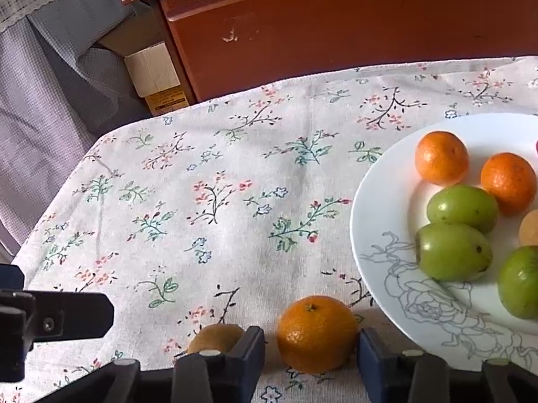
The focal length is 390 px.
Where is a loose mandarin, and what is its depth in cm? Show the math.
Location: (316, 333)
Edges: (317, 295), (317, 373)
Size in pixels = 373 - 295 = 78 px
True size ≈ 3.2 cm
Depth = focal length * true size / size in pixels = 390 * 3.2 / 78 = 16.0 cm
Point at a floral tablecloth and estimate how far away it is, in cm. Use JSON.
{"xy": [219, 217], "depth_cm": 25.5}
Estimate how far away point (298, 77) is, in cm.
35.9
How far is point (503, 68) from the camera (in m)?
0.308
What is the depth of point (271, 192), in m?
0.258
